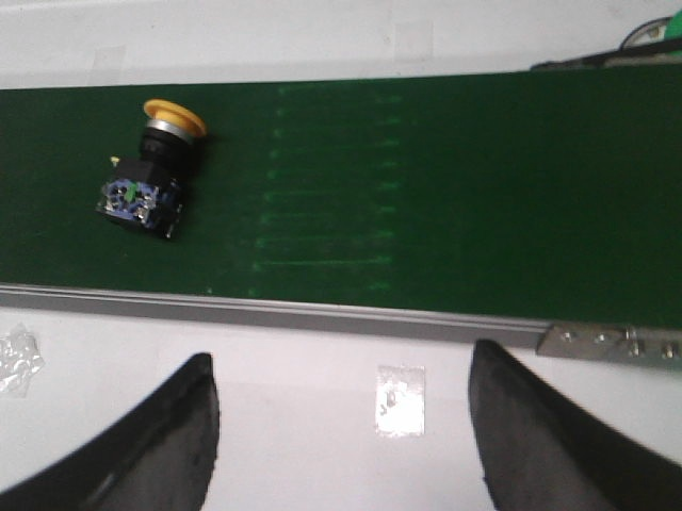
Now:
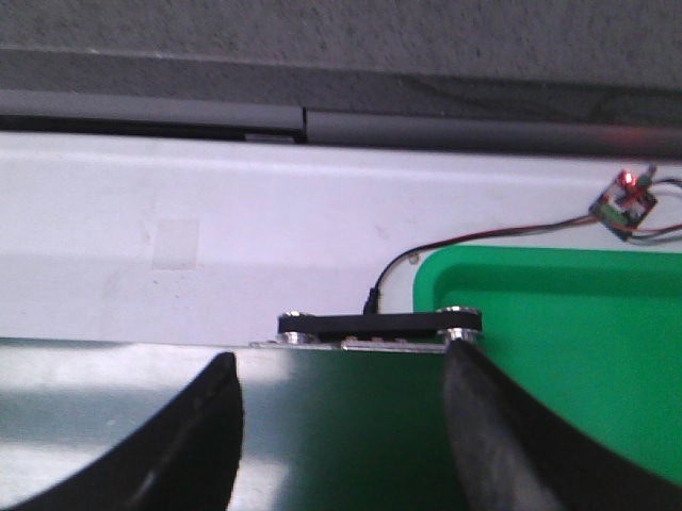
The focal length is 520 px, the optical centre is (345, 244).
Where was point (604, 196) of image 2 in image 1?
out of view
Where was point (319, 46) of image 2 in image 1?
out of view
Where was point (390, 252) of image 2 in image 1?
[625, 30]
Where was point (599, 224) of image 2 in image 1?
out of view
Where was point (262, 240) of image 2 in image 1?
[493, 31]
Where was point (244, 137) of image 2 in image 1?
out of view
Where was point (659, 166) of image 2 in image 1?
out of view
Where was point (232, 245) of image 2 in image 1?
[465, 38]
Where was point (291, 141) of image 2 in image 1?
out of view
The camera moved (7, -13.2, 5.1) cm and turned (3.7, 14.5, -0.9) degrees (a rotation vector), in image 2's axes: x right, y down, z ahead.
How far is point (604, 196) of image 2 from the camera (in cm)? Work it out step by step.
In image 1: out of view, so can't triangulate
Depth ≈ 39.7 cm
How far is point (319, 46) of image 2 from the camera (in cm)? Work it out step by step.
In image 1: out of view, so can't triangulate
Depth ≈ 33.5 cm
